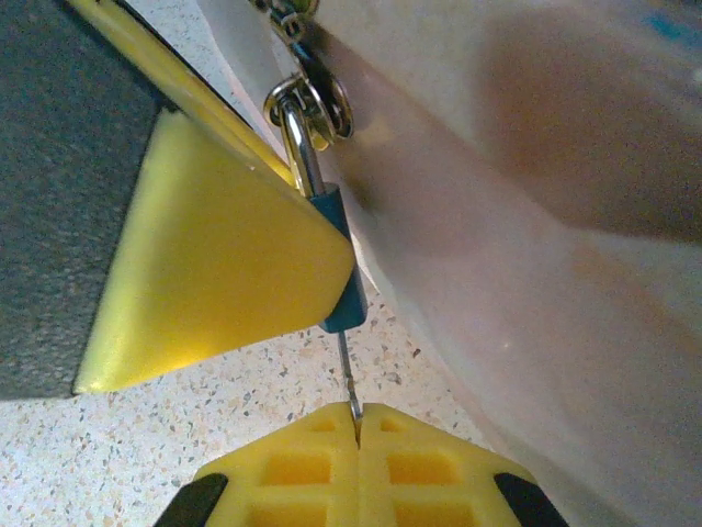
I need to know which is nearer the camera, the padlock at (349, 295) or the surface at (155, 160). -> The surface at (155, 160)
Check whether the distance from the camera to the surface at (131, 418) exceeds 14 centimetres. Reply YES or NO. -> YES
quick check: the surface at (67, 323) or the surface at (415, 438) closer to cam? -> The surface at (67, 323)
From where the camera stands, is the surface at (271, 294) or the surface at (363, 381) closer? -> The surface at (271, 294)
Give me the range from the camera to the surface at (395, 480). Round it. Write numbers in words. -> Seven centimetres
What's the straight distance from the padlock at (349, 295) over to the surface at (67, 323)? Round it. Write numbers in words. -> Five centimetres
